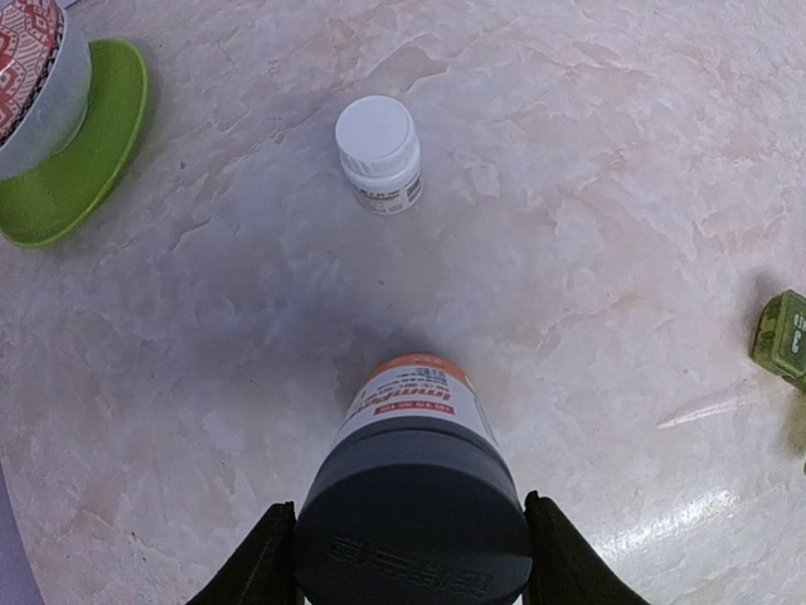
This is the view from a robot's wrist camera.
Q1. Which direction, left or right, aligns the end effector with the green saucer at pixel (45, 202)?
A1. left

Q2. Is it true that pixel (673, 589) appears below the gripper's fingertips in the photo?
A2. yes

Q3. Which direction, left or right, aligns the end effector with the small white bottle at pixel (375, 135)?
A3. left

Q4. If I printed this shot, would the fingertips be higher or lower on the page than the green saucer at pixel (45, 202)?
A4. lower

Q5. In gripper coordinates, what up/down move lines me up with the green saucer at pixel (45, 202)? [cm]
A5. up 4.9 centimeters

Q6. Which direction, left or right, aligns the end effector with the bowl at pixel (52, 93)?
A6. left

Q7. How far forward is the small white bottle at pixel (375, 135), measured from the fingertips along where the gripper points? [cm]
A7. 10.3 centimeters

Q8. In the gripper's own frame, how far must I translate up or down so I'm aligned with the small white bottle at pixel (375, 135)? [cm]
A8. up 7.4 centimeters

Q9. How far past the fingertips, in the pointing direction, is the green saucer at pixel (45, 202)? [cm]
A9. 16.7 centimeters

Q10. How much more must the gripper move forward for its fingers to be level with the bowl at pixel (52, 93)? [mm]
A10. 141 millimeters

